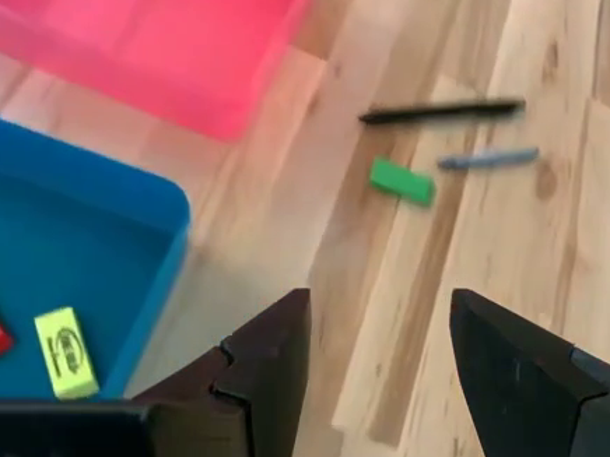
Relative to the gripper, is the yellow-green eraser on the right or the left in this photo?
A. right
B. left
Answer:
B
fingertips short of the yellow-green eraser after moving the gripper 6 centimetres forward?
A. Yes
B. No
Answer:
A
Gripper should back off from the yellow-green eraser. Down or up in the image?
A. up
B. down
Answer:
A
